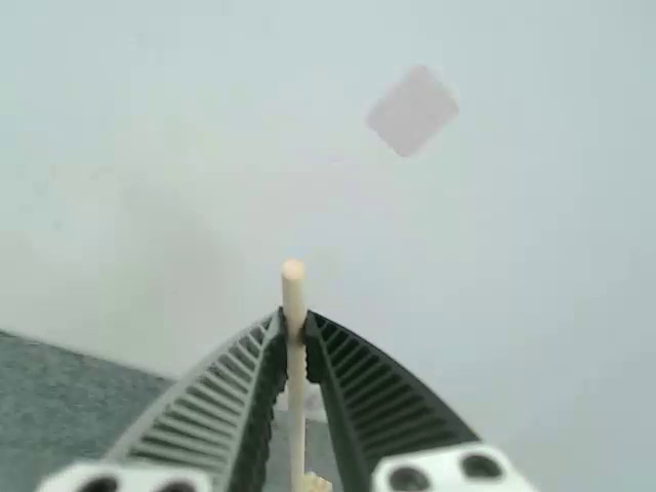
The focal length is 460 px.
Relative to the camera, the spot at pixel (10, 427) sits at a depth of 361 mm.
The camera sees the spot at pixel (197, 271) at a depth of 433 mm.
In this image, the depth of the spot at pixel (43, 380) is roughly 405 mm.
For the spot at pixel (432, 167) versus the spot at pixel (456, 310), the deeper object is the spot at pixel (456, 310).
